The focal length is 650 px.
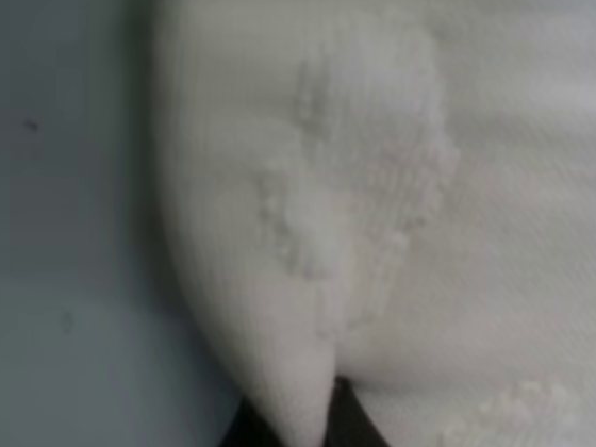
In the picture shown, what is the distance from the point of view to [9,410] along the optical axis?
0.122 meters

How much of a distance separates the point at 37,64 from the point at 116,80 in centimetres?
1.2

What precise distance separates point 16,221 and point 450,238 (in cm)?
7.0

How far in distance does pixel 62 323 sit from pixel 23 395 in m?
0.019

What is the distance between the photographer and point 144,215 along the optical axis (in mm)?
105

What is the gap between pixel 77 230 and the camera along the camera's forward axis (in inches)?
4.19

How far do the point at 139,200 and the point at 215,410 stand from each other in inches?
1.71

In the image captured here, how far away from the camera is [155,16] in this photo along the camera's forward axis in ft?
0.302

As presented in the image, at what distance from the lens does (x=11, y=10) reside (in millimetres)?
92

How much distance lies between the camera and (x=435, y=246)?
10.4cm

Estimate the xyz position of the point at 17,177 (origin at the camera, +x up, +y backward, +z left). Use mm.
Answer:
(7, -103, 45)

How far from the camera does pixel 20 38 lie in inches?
3.71

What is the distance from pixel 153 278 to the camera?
11.0cm

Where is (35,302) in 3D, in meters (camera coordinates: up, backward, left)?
(-0.014, -0.112, 0.046)

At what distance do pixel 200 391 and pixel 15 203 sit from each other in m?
0.046

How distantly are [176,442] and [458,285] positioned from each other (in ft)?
0.203

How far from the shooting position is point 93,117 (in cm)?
9.9

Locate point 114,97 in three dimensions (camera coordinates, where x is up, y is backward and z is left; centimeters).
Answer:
(1.9, -9.8, 2.8)
